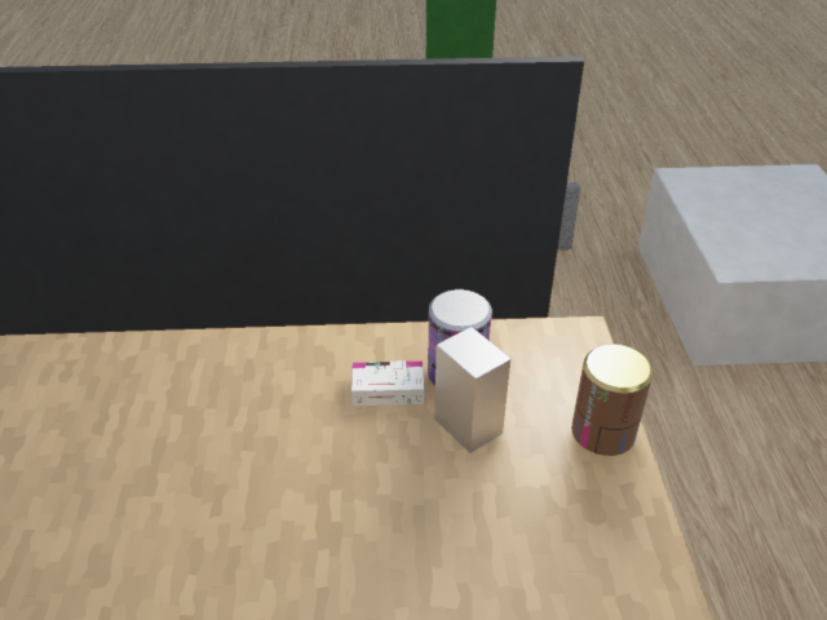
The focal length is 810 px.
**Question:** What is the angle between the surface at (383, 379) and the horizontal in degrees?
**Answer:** roughly 0°

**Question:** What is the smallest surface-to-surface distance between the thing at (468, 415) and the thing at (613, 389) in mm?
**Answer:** roughly 80 mm

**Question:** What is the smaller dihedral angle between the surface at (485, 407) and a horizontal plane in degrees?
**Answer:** roughly 90°

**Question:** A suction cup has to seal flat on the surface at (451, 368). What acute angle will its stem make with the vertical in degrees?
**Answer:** roughly 89°

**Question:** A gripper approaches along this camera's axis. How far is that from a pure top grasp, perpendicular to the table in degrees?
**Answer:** roughly 50°

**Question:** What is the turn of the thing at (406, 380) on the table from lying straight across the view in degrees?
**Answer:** roughly 2°

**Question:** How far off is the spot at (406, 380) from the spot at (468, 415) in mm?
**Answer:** roughly 114 mm

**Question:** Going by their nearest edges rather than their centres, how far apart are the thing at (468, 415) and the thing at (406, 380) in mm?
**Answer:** roughly 27 mm

